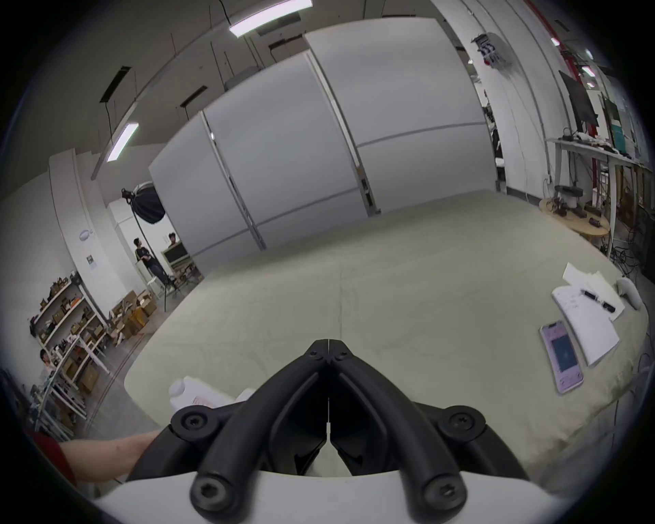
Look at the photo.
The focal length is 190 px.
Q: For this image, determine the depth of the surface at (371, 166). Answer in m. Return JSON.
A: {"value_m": 1.29}
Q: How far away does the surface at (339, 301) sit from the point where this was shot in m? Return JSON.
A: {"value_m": 0.54}
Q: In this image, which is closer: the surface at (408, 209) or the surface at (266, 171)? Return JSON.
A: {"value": "surface at (408, 209)"}
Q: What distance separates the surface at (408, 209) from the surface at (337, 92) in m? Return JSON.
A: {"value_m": 0.99}
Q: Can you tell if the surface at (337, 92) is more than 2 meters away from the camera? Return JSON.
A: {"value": false}
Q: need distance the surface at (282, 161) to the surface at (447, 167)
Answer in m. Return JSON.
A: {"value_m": 1.28}
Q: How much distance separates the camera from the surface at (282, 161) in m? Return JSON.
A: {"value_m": 1.34}
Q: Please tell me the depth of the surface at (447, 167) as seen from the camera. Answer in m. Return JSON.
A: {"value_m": 1.20}
